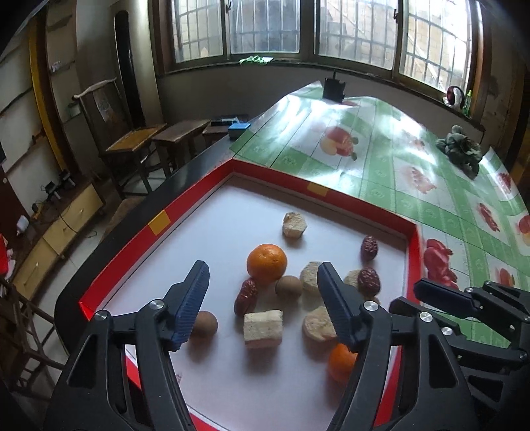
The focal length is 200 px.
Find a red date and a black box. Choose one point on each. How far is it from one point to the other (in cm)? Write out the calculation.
Red date: at (246, 296), depth ≈ 14.7 cm
Black box: at (334, 89), depth ≈ 44.3 cm
Gap across the image ≈ 44.7 cm
Depth gap = 44.3 - 14.7 = 29.6 cm
Straight-line distance = √(gap across the image² + depth gap²) = √(44.7² + 29.6²) = 53.6 cm
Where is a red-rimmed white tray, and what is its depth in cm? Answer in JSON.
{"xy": [199, 206], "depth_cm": 24.7}
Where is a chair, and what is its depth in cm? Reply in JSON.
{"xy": [139, 139], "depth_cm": 114.8}
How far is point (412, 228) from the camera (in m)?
0.198
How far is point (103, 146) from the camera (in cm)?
112.2
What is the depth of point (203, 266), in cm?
10.8
